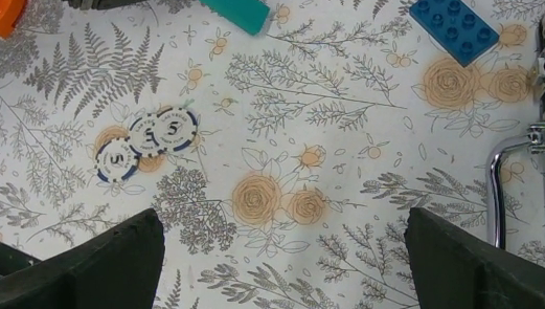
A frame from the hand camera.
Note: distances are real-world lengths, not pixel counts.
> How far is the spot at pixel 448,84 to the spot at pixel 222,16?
187 millimetres.
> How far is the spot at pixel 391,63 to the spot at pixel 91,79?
280 millimetres.
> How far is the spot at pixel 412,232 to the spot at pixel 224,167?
244 millimetres.
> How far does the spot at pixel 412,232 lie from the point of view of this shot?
143 millimetres.
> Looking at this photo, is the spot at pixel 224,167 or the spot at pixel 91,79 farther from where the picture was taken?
The spot at pixel 91,79.
